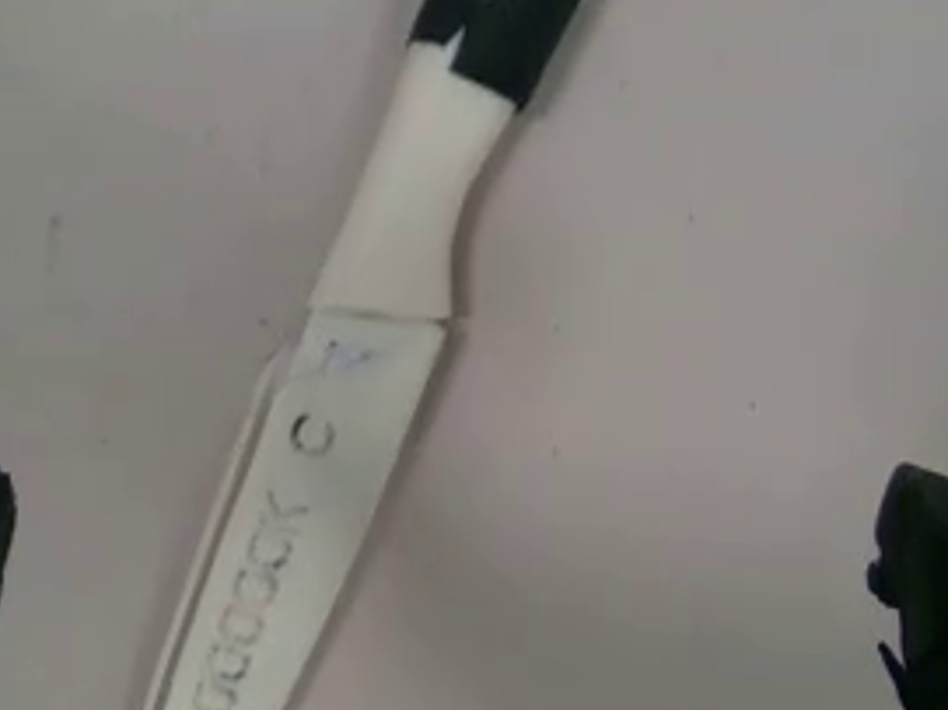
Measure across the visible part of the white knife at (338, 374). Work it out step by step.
Real size ≈ 2.5 cm
Edges: (285, 352), (420, 408)
Size in pixels = sqrt((420 - 285)^2 + (408 - 352)^2) = 146 px
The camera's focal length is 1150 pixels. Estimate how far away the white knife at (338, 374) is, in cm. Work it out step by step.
Distance from the camera = focal length * real size / size in pixels = 1150 * 2.5 / 146 = 19.7 cm
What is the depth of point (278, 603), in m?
0.20
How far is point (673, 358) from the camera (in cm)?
19.1
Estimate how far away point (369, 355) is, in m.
0.19
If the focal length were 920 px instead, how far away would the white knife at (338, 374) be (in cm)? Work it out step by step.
Distance from the camera = focal length * real size / size in pixels = 920 * 2.5 / 146 = 15.8 cm
